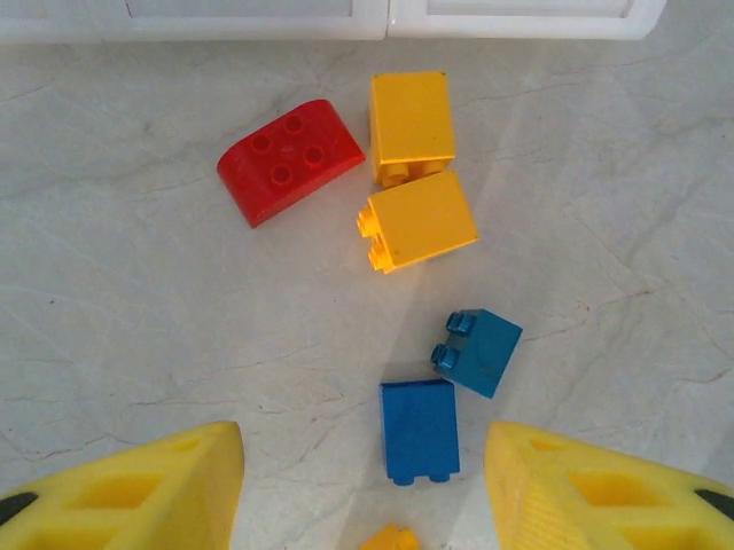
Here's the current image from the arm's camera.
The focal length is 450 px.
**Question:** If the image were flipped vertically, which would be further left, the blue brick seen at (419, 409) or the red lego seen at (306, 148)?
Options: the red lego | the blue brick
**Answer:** the red lego

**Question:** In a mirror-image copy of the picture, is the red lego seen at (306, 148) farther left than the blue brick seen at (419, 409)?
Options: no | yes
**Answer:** no

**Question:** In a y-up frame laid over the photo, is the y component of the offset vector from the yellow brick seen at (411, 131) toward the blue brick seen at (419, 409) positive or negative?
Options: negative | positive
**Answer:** negative

